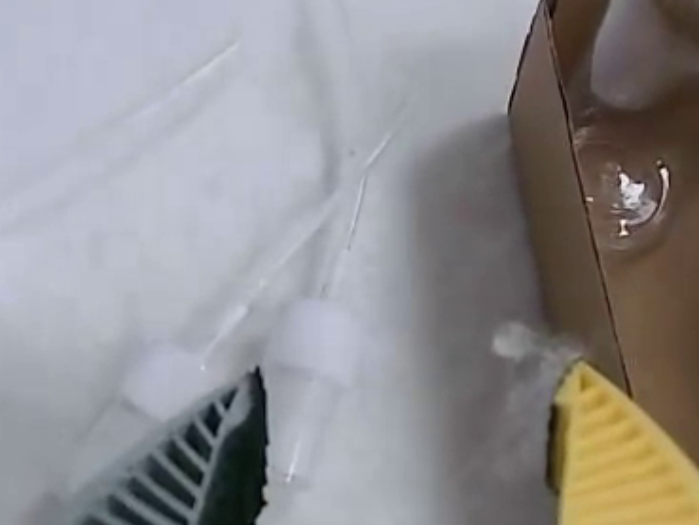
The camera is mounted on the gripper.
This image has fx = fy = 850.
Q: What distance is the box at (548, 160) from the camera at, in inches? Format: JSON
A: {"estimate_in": 8.1}
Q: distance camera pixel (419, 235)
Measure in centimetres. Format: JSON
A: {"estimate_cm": 22.5}
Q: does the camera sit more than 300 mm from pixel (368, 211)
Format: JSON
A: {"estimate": false}
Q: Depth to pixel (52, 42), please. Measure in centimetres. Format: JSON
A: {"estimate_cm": 24.7}
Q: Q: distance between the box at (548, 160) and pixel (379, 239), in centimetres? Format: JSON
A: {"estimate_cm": 4.7}
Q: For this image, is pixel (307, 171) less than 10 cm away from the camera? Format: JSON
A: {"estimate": false}
